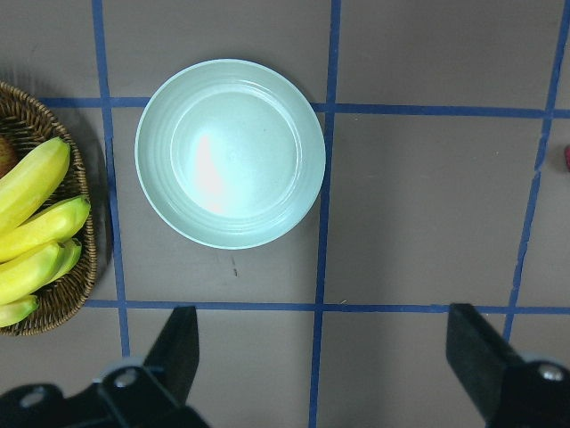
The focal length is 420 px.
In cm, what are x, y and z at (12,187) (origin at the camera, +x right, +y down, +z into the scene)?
(-25.9, -2.3, 38.4)

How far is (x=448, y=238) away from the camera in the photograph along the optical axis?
0.488m

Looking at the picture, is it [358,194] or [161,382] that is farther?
[358,194]

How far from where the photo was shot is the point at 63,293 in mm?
466

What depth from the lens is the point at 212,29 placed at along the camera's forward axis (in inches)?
16.66

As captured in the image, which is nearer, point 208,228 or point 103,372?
point 208,228

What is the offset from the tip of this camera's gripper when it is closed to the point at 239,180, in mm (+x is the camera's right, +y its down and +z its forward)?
(-70, -74, 298)

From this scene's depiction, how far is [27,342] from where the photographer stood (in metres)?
0.515

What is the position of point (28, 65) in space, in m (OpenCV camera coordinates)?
(-0.273, -0.152, 0.429)

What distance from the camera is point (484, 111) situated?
0.450 metres

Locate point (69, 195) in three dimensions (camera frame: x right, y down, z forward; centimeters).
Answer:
(-23.6, -1.8, 44.0)

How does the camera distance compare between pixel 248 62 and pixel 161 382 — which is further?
pixel 248 62

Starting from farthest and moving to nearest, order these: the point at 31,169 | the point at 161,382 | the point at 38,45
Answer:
the point at 38,45 → the point at 31,169 → the point at 161,382

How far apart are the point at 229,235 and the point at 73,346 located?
252 mm

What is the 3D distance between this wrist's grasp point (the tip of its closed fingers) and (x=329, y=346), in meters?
0.388

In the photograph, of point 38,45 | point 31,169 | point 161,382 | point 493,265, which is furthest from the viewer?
point 493,265

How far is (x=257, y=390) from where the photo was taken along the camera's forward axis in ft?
1.770

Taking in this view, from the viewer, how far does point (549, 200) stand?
47.8 cm

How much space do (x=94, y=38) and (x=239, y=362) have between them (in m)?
0.404

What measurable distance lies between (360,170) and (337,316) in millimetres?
181

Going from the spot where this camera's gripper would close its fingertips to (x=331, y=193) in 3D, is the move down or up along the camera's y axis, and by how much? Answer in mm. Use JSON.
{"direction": "up", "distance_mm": 61}

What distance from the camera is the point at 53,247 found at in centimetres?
40.7

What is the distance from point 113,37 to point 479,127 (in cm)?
39.7

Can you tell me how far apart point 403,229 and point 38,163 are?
1.259 feet

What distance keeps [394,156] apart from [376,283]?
0.153m

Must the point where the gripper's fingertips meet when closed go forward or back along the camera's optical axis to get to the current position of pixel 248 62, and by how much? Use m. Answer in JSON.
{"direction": "forward", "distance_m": 0.251}

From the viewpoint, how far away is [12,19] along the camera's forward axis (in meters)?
0.417
